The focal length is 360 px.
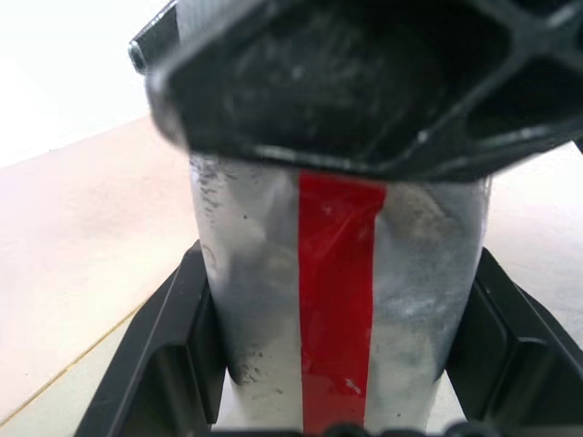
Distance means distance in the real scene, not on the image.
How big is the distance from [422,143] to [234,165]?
30 mm

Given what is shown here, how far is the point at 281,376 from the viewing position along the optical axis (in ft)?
0.217

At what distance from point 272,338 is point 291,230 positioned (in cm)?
2.0

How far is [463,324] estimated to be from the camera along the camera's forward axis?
0.067 m

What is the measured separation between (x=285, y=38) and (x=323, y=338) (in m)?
0.049

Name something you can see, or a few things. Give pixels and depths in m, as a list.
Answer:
- jar (337,301): 0.058 m

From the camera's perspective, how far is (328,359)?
63mm

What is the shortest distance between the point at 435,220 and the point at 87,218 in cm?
38.2

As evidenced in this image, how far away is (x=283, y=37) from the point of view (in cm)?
5.4

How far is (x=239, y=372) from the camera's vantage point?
70 millimetres

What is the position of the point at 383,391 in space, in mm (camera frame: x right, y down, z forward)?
(17, 32, 66)

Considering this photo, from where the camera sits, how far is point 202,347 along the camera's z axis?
0.201 feet

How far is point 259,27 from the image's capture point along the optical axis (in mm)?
54

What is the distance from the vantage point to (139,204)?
382 mm

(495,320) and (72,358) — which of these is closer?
(495,320)

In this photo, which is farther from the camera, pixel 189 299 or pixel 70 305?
pixel 70 305

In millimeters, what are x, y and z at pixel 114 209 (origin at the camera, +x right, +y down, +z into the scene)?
(-186, -10, 375)
